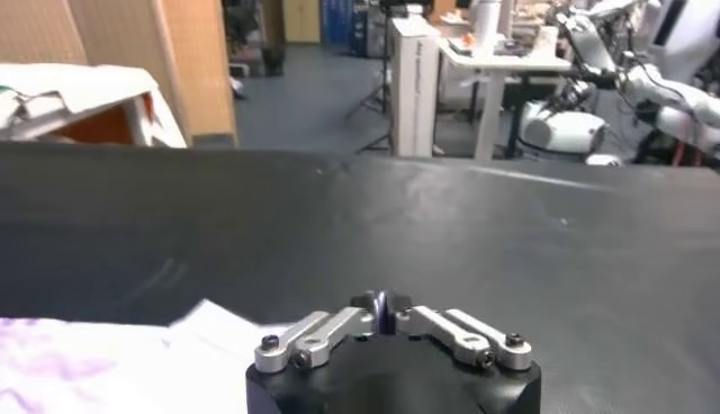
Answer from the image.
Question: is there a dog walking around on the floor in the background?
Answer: no, there's no dog on the floor back there.

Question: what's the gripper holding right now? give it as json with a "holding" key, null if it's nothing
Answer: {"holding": null}

Question: the depth at pixel (126, 207) in m? Digits only.
Answer: 0.399

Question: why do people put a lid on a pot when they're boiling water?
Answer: the lid traps heat and steam, so the water boils faster.

Question: Estimate depth: pixel (609, 97). Use m. Digits only.
Answer: 3.606

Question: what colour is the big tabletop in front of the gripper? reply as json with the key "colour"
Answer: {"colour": "black"}

Question: Could you figure out which of pixel (312, 273) and pixel (194, 320) is farther away?
Answer: pixel (312, 273)

